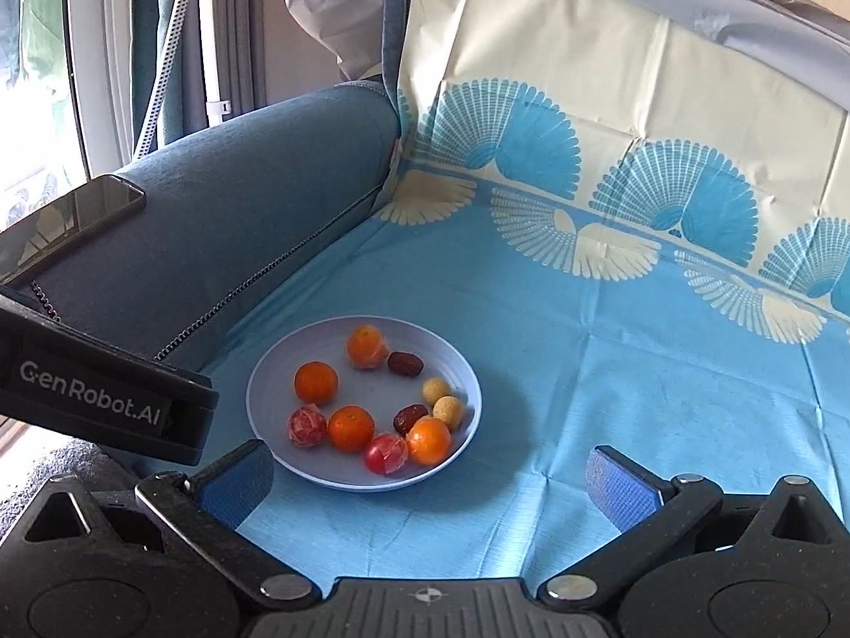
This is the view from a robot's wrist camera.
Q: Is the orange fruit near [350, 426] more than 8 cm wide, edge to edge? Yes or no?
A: no
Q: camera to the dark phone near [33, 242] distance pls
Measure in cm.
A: approx. 28.6 cm
